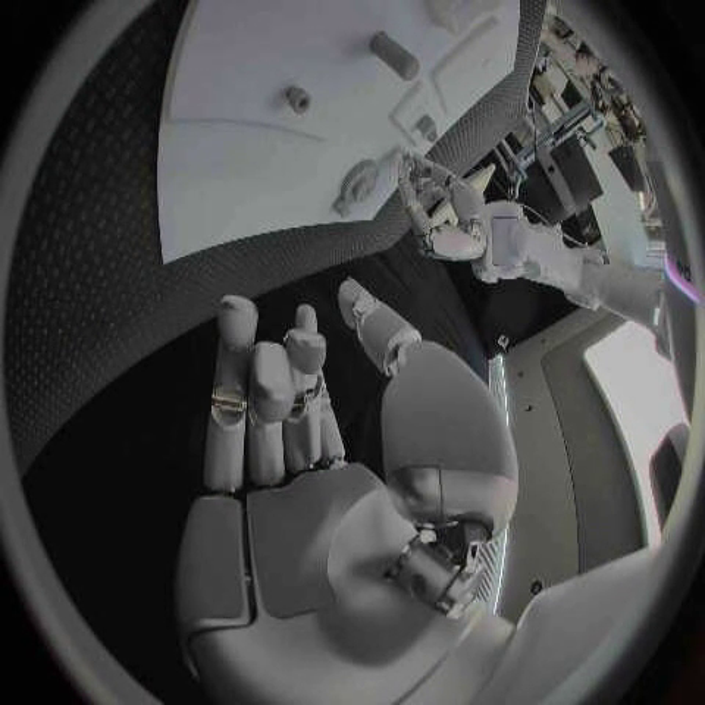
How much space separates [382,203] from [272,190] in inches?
11.04

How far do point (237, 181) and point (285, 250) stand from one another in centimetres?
16.0

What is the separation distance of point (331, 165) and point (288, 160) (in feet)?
0.20

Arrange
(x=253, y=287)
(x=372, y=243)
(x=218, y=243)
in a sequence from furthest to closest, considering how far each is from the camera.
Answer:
(x=372, y=243)
(x=253, y=287)
(x=218, y=243)

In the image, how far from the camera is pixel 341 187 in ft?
0.77

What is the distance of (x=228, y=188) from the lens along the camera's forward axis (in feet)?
0.41

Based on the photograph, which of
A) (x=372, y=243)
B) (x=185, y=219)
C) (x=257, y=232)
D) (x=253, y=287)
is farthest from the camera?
(x=372, y=243)

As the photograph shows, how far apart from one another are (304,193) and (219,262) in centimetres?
12.2

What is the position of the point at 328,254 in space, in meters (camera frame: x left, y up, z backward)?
(0.042, 0.171, -0.417)

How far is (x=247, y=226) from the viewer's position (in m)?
0.18

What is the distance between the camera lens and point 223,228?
157 mm

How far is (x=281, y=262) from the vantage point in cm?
30.5

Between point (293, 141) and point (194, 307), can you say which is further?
point (194, 307)

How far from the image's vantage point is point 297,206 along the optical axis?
0.694 ft

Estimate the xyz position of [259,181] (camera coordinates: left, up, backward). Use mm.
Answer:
(81, 125, -144)

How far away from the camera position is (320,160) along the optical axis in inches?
6.76

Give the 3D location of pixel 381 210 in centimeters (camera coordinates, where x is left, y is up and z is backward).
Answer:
(-7.7, 25.4, -39.9)

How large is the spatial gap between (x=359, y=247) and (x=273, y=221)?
1.142 ft

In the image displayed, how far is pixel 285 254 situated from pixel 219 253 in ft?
0.41

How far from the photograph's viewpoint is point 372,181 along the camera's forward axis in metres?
0.24

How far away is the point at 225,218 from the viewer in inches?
5.85

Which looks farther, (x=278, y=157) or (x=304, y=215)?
(x=304, y=215)

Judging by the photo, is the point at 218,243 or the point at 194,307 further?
the point at 194,307
